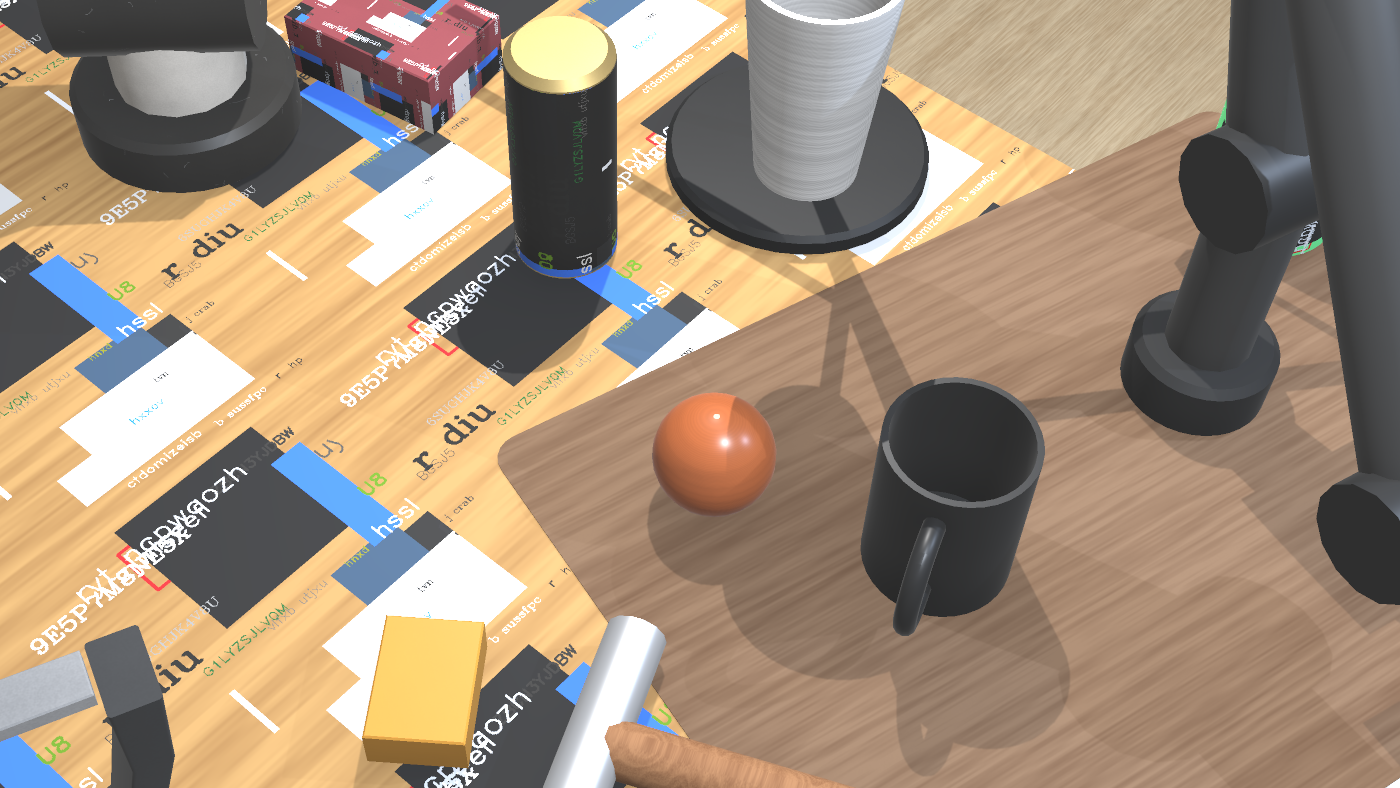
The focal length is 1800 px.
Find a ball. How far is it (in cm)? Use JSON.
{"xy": [714, 454], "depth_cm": 79.5}
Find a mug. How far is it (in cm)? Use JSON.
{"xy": [957, 463], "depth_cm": 82.5}
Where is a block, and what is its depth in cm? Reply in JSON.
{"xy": [425, 692], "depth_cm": 75.0}
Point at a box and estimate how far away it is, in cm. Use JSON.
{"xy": [398, 53], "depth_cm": 97.0}
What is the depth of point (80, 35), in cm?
88.2
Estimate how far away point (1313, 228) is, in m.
0.931
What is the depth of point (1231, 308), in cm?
82.1
